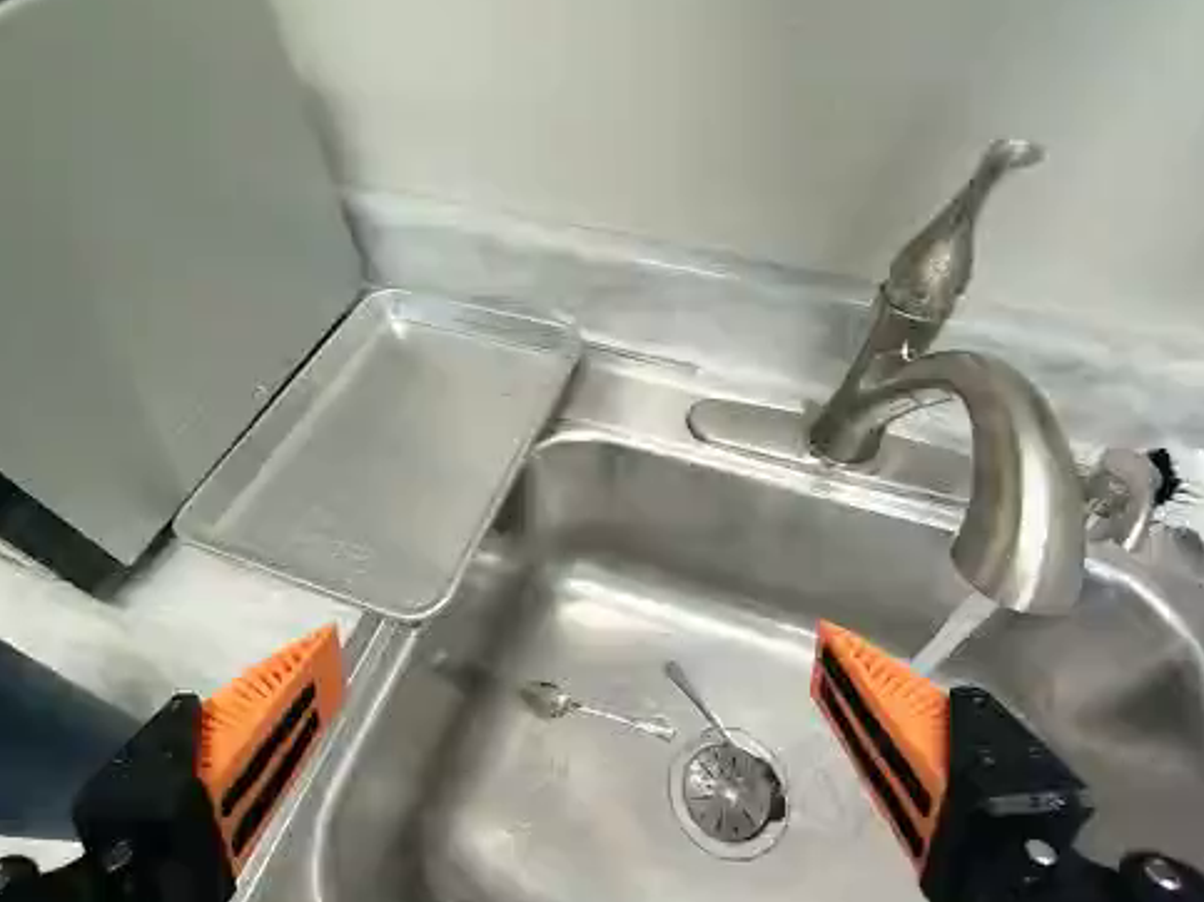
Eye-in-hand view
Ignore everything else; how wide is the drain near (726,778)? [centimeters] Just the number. 10.7
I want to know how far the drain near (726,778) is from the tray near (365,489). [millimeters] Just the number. 435
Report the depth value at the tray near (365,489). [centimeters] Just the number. 50.3
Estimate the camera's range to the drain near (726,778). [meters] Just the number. 0.577
